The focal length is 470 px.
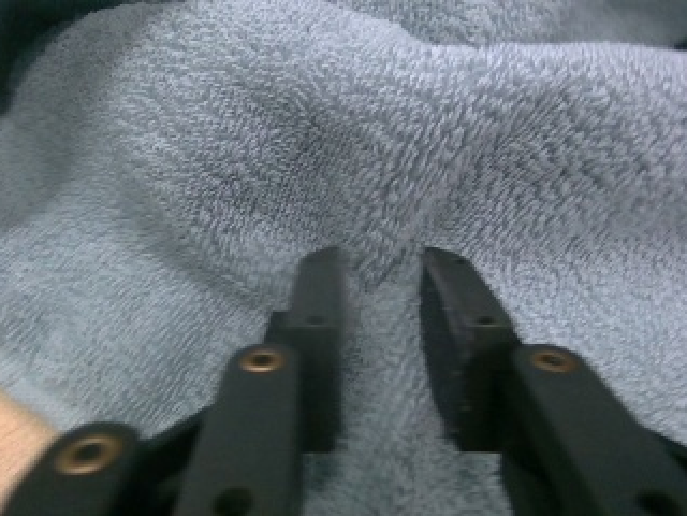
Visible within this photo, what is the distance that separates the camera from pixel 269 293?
11.6 centimetres

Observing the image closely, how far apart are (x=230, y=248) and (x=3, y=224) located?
0.074 meters

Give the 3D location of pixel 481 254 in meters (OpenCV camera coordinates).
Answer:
(0.033, -0.001, 0.112)

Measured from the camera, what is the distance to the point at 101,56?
0.142m

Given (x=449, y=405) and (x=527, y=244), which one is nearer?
(x=449, y=405)

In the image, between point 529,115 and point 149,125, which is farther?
point 149,125

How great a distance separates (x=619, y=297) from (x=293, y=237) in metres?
0.077

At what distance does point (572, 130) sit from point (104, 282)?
4.48 inches

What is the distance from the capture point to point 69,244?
126mm

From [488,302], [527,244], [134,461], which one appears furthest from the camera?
[527,244]

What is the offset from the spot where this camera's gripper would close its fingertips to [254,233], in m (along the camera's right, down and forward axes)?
(-0.031, -0.014, 0.004)

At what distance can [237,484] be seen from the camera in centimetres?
5.0

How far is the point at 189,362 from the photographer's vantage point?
105mm

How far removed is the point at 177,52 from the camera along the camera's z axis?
4.95 inches

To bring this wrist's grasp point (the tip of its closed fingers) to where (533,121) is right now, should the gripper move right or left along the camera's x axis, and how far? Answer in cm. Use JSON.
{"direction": "right", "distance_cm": 3.1}

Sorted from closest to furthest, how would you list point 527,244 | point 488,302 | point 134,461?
point 134,461, point 488,302, point 527,244

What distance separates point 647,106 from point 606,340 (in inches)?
1.92

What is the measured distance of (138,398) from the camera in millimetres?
99

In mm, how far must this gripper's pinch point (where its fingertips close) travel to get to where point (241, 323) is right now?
34

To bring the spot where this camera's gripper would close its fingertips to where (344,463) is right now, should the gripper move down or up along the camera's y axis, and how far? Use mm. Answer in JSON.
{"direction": "down", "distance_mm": 33}

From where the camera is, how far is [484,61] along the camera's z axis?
0.095 metres

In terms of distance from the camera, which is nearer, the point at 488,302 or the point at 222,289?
the point at 488,302

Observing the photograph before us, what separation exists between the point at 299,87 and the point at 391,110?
0.026 meters

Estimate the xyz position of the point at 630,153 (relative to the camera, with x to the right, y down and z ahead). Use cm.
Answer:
(5.8, -2.1, 9.4)

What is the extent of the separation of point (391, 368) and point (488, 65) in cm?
6.6

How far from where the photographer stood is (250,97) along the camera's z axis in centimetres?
11.6

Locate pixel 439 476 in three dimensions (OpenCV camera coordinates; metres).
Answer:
(0.018, 0.042, 0.090)
